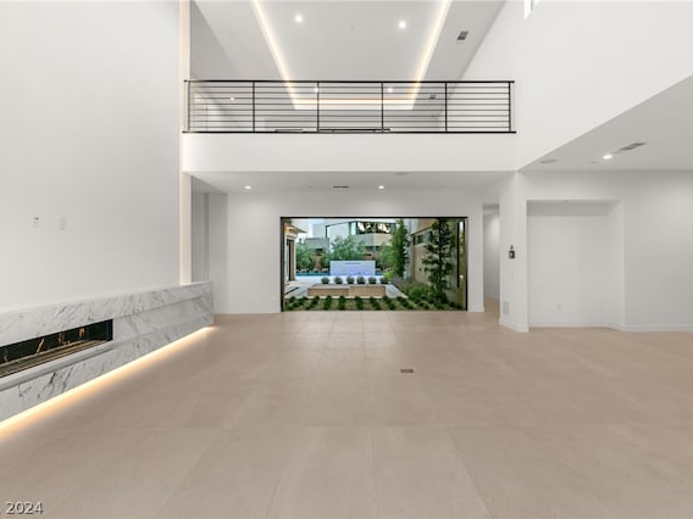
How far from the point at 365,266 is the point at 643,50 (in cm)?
932

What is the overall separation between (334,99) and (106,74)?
620cm

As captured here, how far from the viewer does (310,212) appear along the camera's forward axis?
952 cm

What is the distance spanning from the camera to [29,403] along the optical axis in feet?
11.2

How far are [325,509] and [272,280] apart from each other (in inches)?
305

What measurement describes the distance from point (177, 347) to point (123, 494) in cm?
395

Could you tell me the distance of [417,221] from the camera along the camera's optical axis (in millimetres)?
10831

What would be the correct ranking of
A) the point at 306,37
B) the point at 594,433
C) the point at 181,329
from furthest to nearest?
the point at 306,37
the point at 181,329
the point at 594,433

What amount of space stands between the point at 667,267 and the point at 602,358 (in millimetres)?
3276

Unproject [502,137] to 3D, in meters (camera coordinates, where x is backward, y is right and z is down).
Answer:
(-6.72, 2.87, -2.26)

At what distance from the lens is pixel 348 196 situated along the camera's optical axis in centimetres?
946

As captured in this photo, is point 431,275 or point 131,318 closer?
point 131,318

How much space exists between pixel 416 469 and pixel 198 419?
1.93 m

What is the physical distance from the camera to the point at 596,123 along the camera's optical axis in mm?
4420

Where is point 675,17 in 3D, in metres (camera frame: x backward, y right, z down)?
(-3.27, 2.98, -2.20)

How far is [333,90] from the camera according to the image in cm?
1017

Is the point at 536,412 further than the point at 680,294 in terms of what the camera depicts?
No

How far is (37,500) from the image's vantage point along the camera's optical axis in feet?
7.30

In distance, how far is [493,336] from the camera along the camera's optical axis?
642 cm

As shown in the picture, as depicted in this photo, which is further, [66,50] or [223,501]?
[66,50]

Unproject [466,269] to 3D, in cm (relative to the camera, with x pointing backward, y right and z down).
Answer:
(-942, 310, 27)

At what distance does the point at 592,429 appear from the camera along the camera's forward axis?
2926mm

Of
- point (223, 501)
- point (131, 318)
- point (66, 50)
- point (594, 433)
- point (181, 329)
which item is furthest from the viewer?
point (181, 329)
